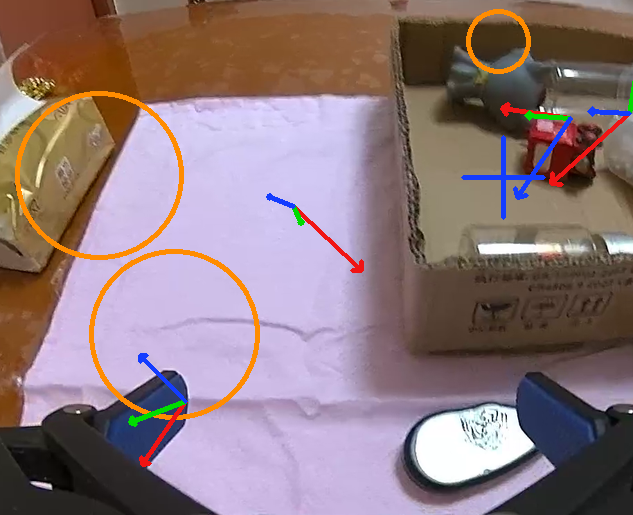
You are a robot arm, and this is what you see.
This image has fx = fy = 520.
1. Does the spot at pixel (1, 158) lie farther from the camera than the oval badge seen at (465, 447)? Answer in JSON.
{"answer": true}
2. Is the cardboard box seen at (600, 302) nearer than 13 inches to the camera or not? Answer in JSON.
{"answer": true}
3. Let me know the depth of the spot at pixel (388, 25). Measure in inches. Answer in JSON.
{"answer_in": 20.5}
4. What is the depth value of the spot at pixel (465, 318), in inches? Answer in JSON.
{"answer_in": 9.2}
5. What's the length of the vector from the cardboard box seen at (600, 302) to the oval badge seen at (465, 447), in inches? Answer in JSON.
{"answer_in": 3.7}
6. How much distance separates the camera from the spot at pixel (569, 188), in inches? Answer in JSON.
{"answer_in": 12.2}
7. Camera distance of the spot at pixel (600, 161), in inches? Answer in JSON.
{"answer_in": 12.9}
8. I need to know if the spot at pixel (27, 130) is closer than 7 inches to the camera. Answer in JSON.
{"answer": false}
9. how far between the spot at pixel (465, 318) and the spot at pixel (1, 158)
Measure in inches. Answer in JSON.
{"answer_in": 12.4}
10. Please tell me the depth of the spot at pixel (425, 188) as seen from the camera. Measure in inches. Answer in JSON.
{"answer_in": 12.5}
